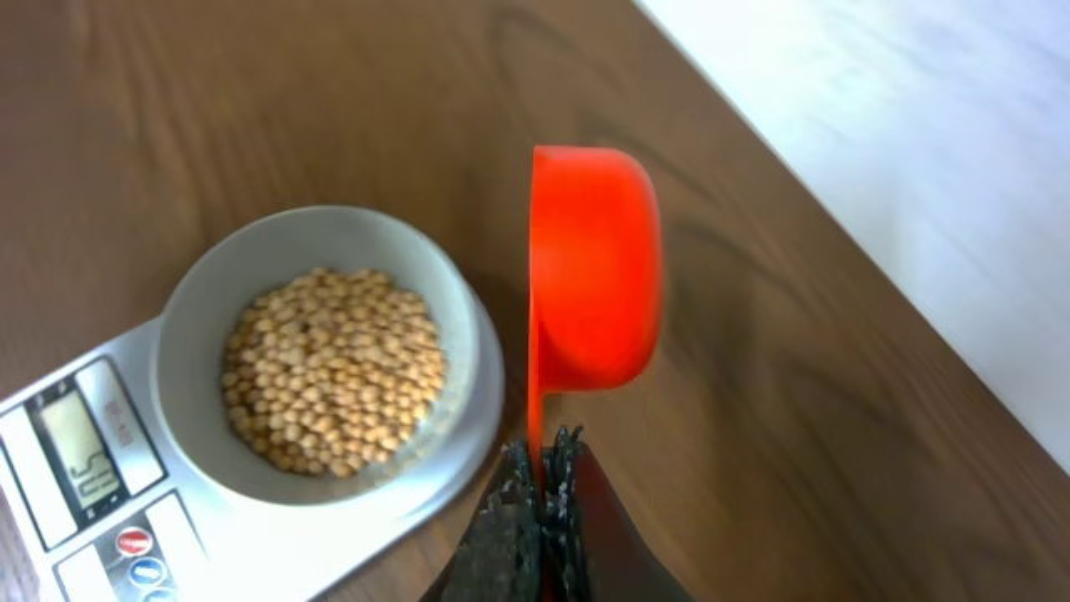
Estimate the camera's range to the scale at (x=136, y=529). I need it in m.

0.234 meters

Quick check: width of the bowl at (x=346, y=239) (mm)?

120 millimeters

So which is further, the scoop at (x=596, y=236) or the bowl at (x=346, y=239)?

The bowl

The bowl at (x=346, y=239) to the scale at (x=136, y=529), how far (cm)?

15.5 centimeters

